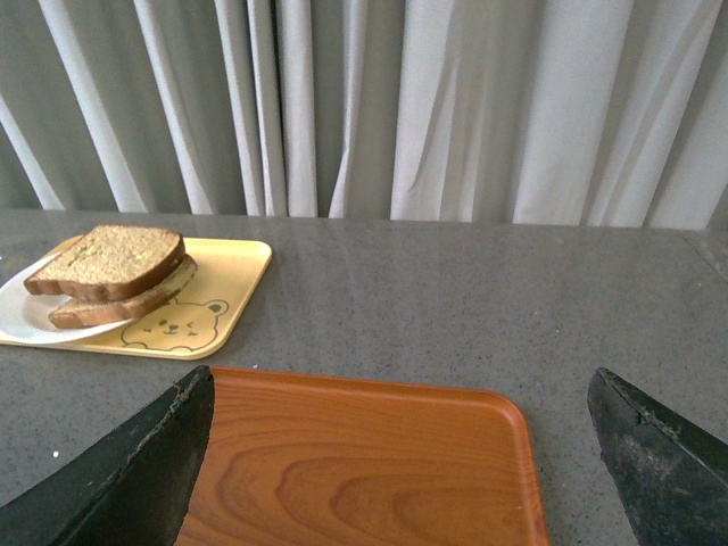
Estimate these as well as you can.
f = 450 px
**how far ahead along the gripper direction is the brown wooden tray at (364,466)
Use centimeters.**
15.3 centimeters

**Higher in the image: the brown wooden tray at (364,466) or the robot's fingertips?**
the robot's fingertips

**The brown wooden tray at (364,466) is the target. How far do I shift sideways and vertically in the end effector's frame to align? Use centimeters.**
0.8 centimeters left, 23.1 centimeters down

